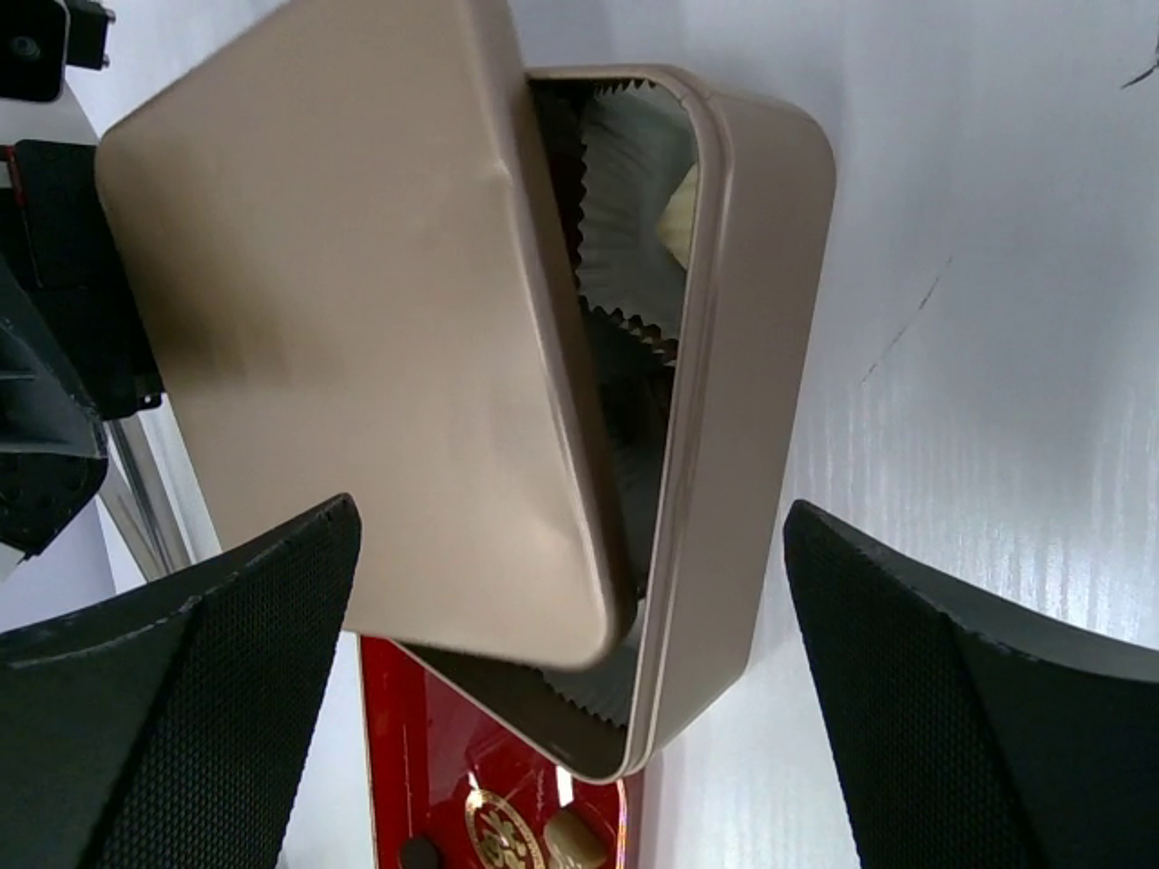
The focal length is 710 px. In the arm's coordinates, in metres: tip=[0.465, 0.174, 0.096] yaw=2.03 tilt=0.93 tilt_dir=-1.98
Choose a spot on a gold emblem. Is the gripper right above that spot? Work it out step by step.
Gold emblem: at (504, 842)
Going straight down, the gripper lands at: (750, 452)
Error right in the image: about -0.119 m
Error up in the image: about -0.212 m
Image right, in the arm's axes = (cos(yaw), sin(yaw)) = (cos(2.03), sin(2.03)) = (-0.443, 0.896)
Image up, in the arm's axes = (-sin(yaw), cos(yaw)) = (-0.896, -0.443)
Move = error right * image right + error up * image up = -0.119 * (-0.443, 0.896) + (-0.212) * (-0.896, -0.443) = (0.243, -0.013) m
Goal = tip + move = (0.465, 0.174) + (0.243, -0.013) = (0.708, 0.161) m
Distance to move = sqrt(0.243^2 + (-0.013)^2) = 0.243 m
Lined up (within 0.02 m)? 0.243 >= 0.02, so no
